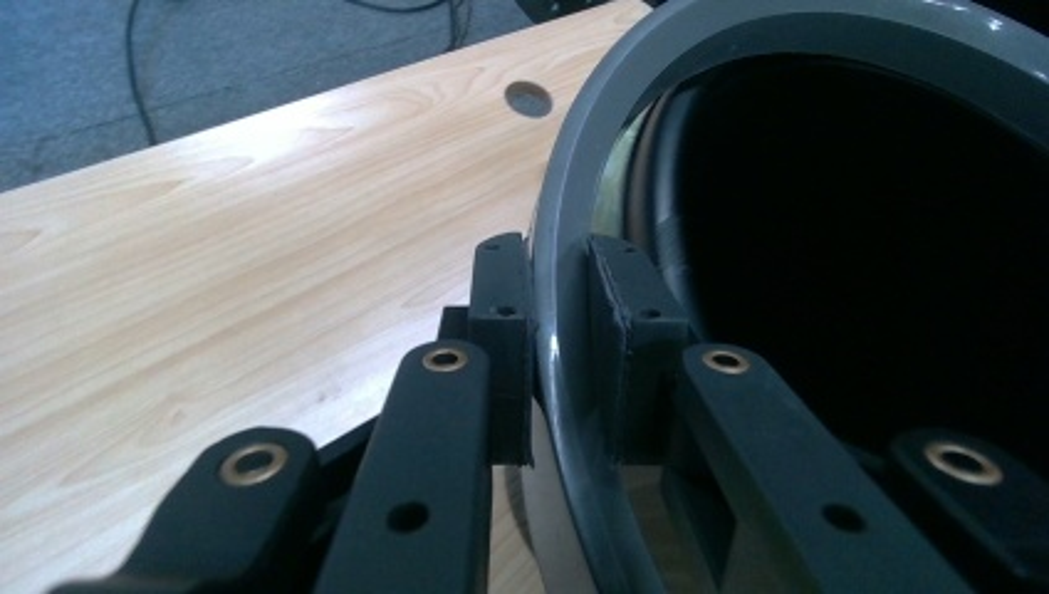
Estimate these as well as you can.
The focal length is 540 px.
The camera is 14.3 inches above the work surface.
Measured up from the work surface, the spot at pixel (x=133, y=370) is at 0.0 inches.
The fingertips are 10.5 inches off the work surface.
